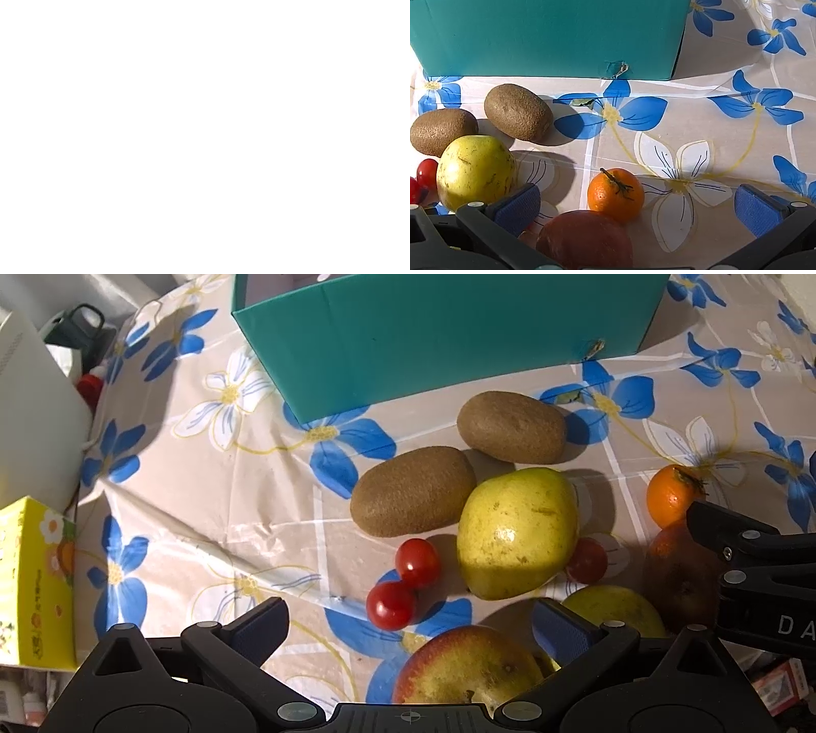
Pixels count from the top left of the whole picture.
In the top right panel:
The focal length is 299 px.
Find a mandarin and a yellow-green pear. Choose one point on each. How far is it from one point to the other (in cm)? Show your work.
Mandarin: at (615, 194), depth ≈ 19.7 cm
Yellow-green pear: at (475, 172), depth ≈ 17.8 cm
Offset across the image ≈ 9.6 cm
Depth offset = 19.7 - 17.8 = 1.9 cm
Straight-line distance = √(offset across the image² + depth offset²) = √(9.6² + 1.9²) = 9.8 cm
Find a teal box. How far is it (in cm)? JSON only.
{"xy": [553, 34], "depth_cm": 24.8}
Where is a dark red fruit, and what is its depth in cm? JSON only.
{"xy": [584, 242], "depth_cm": 15.8}
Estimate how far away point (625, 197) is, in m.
0.20
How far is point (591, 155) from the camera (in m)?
0.25
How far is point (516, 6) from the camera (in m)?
0.22
